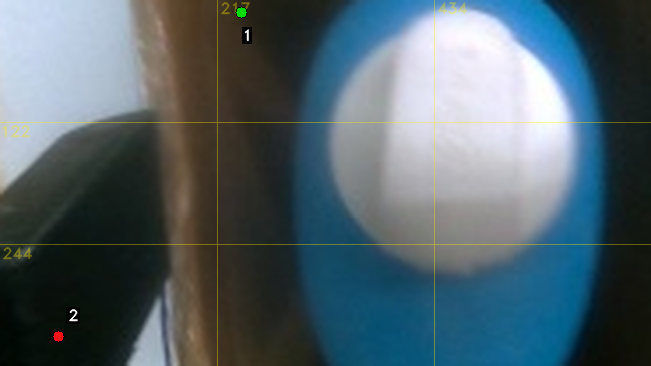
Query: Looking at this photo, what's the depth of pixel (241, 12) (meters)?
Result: roughly 0.189 m
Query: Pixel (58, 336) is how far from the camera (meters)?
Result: roughly 0.079 m
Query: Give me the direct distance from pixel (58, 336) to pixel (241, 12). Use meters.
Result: roughly 0.125 m
